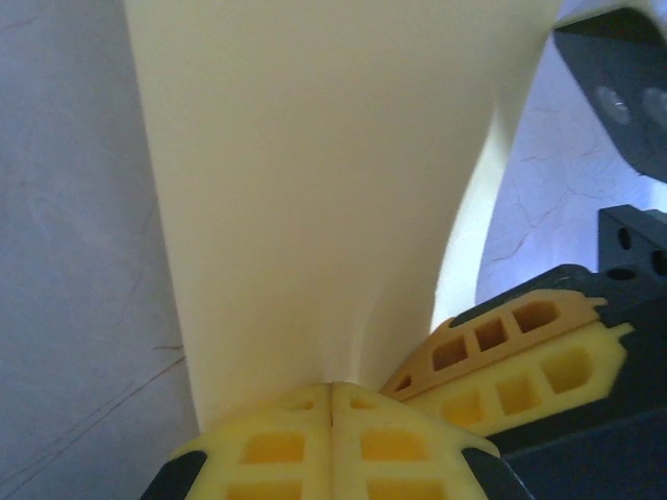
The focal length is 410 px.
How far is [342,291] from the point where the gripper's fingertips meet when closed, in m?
0.03

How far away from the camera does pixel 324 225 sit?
0.296 feet

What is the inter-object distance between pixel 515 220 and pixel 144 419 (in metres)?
0.13

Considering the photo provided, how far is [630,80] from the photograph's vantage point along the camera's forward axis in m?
0.07

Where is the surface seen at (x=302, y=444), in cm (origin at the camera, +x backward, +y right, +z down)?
(-7.0, -0.4, 3.3)

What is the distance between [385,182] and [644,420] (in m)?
0.07

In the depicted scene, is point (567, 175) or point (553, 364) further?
point (567, 175)

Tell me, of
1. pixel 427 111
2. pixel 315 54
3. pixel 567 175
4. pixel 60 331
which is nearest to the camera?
pixel 60 331

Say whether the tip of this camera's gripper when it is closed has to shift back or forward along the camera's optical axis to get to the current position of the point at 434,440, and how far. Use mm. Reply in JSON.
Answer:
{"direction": "back", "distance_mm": 27}

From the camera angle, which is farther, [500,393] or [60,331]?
[500,393]

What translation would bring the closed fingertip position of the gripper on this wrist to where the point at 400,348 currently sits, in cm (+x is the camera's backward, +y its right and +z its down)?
(-2.2, 2.0, -0.8)

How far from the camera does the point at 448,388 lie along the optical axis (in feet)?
0.32

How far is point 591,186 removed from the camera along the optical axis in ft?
0.64

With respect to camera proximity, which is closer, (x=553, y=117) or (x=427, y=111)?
(x=427, y=111)

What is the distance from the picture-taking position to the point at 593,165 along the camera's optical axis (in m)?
0.19

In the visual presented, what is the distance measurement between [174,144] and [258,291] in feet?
0.10

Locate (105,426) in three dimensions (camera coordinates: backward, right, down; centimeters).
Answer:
(-6.7, -3.7, 2.9)

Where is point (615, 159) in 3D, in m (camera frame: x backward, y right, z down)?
(-0.211, 0.150, -0.048)

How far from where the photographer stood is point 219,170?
73mm

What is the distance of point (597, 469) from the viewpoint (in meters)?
0.07

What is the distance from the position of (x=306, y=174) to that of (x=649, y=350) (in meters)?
0.07

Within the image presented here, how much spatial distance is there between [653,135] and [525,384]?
5.7 centimetres

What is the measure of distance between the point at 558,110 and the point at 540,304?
94mm

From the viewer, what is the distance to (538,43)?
13.6 cm

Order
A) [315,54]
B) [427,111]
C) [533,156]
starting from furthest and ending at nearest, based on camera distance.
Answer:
1. [533,156]
2. [427,111]
3. [315,54]

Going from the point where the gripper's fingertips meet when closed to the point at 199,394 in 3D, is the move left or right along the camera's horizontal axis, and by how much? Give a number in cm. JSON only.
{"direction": "left", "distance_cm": 2.5}

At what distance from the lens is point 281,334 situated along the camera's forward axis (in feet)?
0.29
